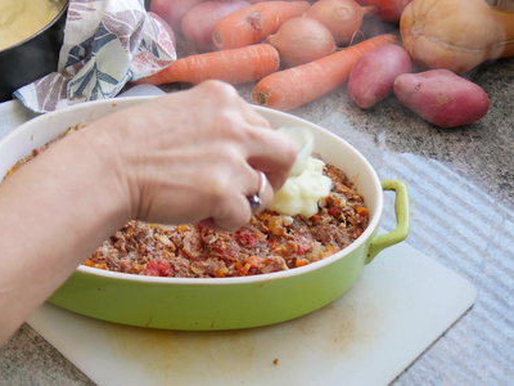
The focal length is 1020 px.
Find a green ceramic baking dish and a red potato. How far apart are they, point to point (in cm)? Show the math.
Green ceramic baking dish: at (192, 290), depth ≈ 74.7 cm
Red potato: at (442, 97), depth ≈ 97.3 cm
Difference in the image plane ≈ 29.1 cm
Depth difference = 97.3 - 74.7 = 22.6 cm
Distance = √(difference in the image plane² + depth difference²) = √(29.1² + 22.6²) = 36.8 cm
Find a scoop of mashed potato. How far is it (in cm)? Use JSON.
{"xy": [302, 191], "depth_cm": 82.8}
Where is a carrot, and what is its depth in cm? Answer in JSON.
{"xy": [220, 66], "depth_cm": 104.5}
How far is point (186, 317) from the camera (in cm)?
77.4
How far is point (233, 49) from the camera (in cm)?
105.7
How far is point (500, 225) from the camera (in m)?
0.898
